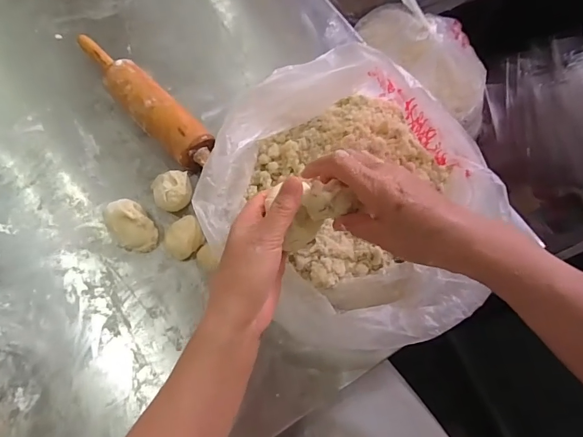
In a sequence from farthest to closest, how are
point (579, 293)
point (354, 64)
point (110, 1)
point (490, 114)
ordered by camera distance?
1. point (490, 114)
2. point (110, 1)
3. point (354, 64)
4. point (579, 293)

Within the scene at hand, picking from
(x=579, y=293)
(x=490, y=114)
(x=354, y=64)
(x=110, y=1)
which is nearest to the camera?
(x=579, y=293)

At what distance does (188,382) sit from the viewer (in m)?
0.296

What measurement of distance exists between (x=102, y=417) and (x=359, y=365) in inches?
11.19

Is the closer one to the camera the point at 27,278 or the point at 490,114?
the point at 27,278

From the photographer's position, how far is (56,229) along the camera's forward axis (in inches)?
20.13

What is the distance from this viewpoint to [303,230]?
0.403 meters

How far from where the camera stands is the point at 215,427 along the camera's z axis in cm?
30.5

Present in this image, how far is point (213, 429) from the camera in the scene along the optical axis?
303mm

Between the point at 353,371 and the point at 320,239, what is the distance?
0.532 ft

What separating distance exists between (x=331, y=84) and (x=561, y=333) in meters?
0.334

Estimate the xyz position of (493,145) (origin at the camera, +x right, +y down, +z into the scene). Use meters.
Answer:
(0.474, -0.171, 0.979)

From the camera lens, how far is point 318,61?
0.437m

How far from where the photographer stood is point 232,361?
12.37 inches

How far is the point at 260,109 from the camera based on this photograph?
44.1 cm

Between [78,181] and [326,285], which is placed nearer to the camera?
[326,285]

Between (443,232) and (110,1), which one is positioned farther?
(110,1)

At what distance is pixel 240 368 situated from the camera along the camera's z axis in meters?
0.320

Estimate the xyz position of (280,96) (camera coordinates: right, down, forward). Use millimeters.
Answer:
(-12, -131, 448)

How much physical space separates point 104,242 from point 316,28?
0.423 meters

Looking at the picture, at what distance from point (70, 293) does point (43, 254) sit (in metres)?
0.061

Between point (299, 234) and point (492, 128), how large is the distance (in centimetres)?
76.9

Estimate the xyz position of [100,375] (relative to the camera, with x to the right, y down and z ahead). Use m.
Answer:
(-0.205, 0.170, 0.449)
